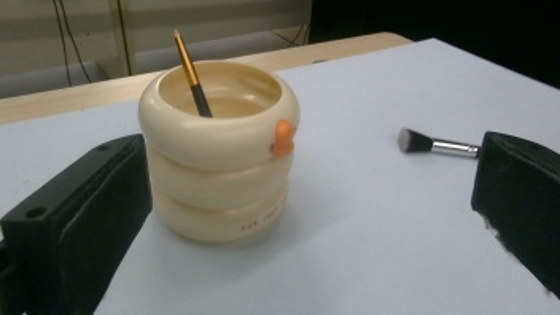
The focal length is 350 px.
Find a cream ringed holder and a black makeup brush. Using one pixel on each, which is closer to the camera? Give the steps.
Cream ringed holder: pixel (218, 147), depth ≈ 19.0 cm
Black makeup brush: pixel (438, 145), depth ≈ 34.6 cm
Compare the depths: 19.0 < 34.6
Answer: cream ringed holder
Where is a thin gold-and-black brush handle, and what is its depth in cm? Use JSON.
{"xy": [193, 73], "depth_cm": 23.9}
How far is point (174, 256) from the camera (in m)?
0.23
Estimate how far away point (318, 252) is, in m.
0.24
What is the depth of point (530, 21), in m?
0.95
